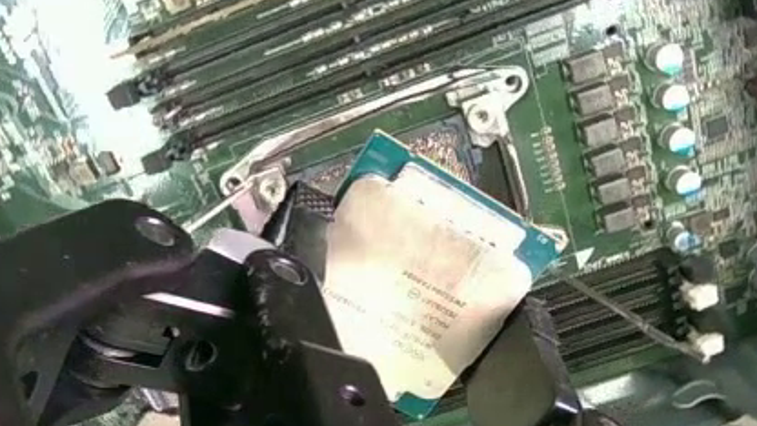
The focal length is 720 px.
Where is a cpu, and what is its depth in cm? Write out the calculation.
Position in the image: (424, 288)
Opposite edges: (335, 202), (495, 334)
Size in the image = sqrt((495 - 335)**2 + (334 - 202)**2) = 207 px
True size ~ 4.5 cm
Distance from the camera = focal length * true size / size in the image = 720 * 4.5 / 207 = 15.7 cm
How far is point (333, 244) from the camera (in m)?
0.146
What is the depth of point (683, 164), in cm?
23.7
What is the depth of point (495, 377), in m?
0.151
